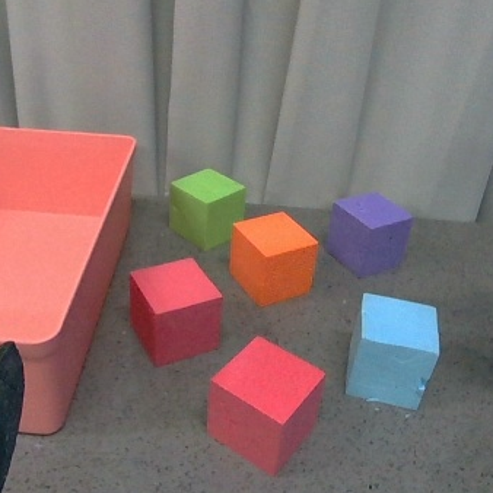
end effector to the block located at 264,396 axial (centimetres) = 21.5
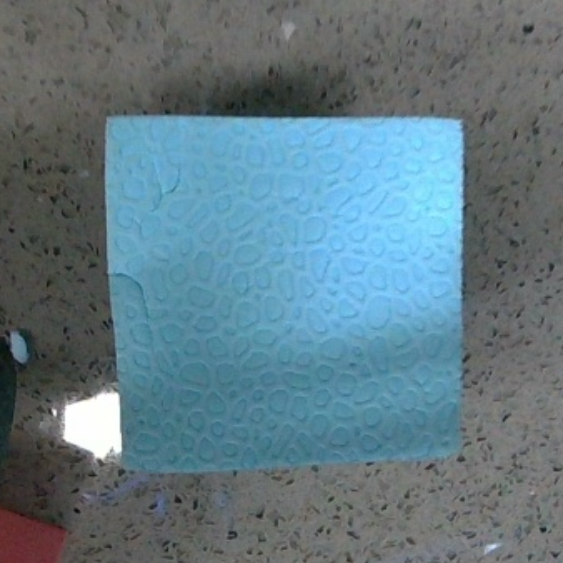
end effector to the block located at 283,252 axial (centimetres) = 1.3
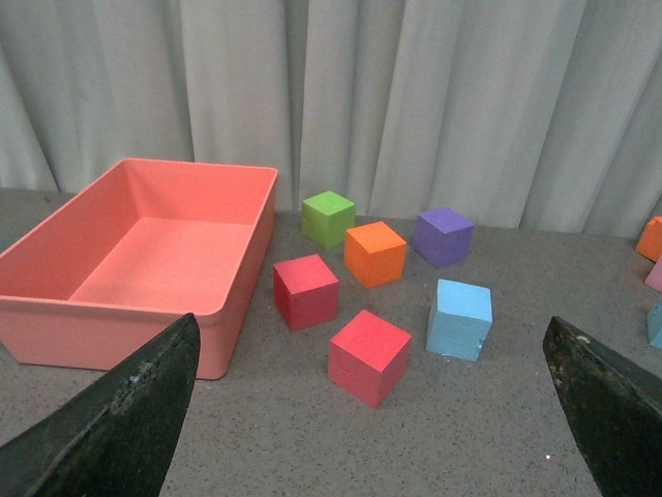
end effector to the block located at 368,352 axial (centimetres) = 21.5
